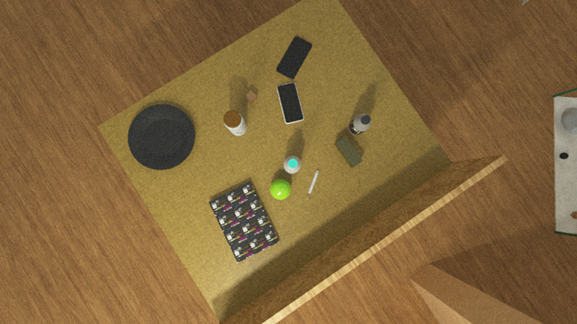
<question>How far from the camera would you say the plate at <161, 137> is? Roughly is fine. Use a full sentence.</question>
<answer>The plate at <161, 137> sits 1.04 m from the camera.</answer>
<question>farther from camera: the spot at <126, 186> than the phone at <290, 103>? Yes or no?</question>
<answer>Yes</answer>
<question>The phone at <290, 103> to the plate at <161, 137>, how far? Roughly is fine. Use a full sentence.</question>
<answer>From the phone at <290, 103> to the plate at <161, 137> it is 0.48 m.</answer>
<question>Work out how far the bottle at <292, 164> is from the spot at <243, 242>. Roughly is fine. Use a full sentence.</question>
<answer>The real-world distance between the bottle at <292, 164> and the spot at <243, 242> is approximately 0.33 m.</answer>
